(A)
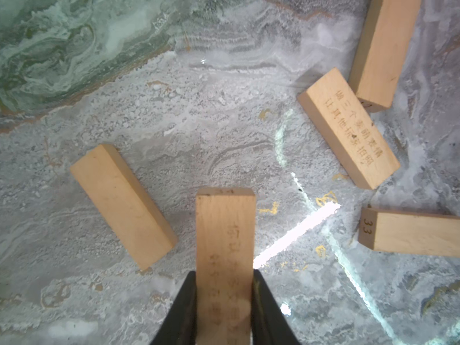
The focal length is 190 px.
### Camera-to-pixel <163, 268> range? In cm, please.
13.5 centimeters.

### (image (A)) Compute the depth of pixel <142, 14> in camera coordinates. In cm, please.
12.5 centimeters.

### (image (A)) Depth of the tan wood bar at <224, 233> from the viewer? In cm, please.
7.8 centimeters.

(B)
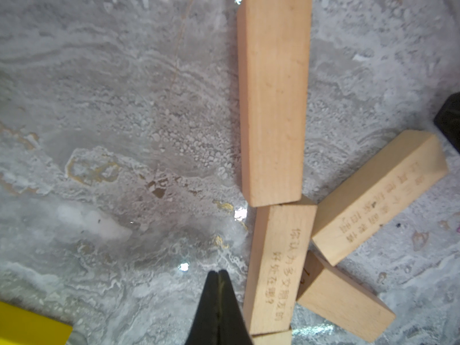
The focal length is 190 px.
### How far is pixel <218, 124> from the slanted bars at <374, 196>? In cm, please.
8.4 centimeters.

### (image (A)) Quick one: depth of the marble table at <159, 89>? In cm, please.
12.9 centimeters.

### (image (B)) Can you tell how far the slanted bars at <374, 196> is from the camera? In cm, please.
10.1 centimeters.

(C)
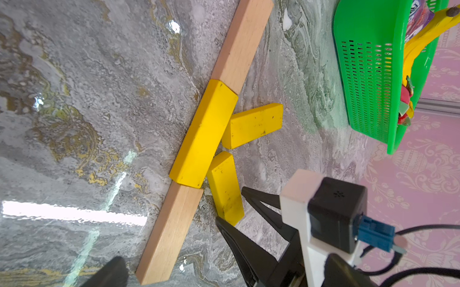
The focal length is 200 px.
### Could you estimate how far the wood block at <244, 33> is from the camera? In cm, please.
18.4 centimeters.

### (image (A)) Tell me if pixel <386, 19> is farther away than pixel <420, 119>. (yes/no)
No.

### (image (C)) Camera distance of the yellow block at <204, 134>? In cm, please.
18.1 centimeters.

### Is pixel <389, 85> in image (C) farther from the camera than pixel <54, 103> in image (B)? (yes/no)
Yes.

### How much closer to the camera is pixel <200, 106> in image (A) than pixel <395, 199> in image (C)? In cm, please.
62.1 centimeters.

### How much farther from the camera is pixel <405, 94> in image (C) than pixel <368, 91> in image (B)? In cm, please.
33.5 centimeters.

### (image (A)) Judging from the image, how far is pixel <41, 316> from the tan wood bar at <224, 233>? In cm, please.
15.5 centimeters.

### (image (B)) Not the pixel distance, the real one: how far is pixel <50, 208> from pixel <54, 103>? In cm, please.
4.3 centimeters.

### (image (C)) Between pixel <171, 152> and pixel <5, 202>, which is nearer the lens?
Pixel <5, 202>.

